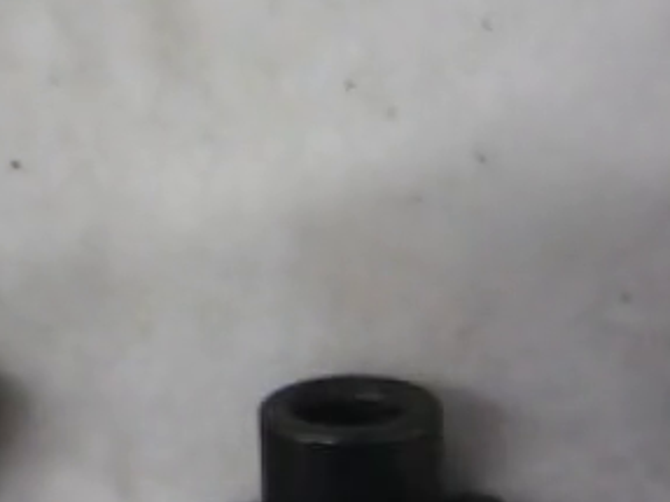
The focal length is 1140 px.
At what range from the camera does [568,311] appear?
111 mm

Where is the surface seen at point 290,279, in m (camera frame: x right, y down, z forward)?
(-0.004, 0.003, 0.116)

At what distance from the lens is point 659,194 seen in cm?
10.8

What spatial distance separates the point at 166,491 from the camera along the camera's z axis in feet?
0.403

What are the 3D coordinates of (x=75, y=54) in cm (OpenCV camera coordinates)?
(-2.6, -2.0, 11.5)

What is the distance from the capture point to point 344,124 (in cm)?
11.2

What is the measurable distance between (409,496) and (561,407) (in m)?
0.021

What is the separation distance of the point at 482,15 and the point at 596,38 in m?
0.011

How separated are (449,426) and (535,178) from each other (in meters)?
0.027

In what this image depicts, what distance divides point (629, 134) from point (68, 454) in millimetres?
67

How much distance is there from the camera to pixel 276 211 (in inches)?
4.51

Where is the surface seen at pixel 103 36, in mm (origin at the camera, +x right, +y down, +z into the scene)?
(-23, -21, 114)

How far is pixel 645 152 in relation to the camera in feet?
0.352

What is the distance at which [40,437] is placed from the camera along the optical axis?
0.124 m

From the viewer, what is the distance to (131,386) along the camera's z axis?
0.121 meters

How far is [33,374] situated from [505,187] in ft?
0.176

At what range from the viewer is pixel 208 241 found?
0.382 feet
